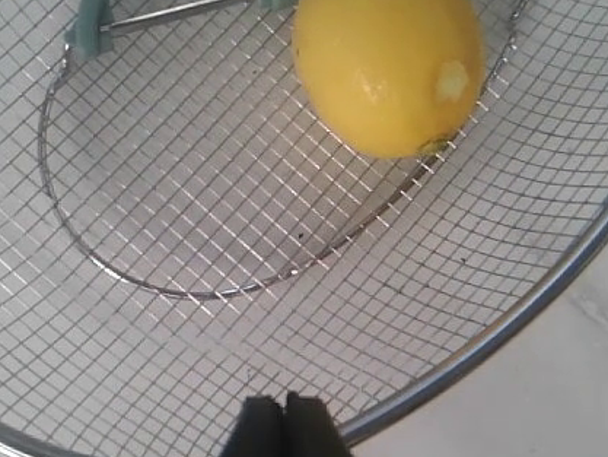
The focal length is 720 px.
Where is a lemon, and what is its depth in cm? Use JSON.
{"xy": [387, 35], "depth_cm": 20.7}
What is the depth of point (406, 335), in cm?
26.0
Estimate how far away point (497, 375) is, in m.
0.263
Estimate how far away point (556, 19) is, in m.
0.270
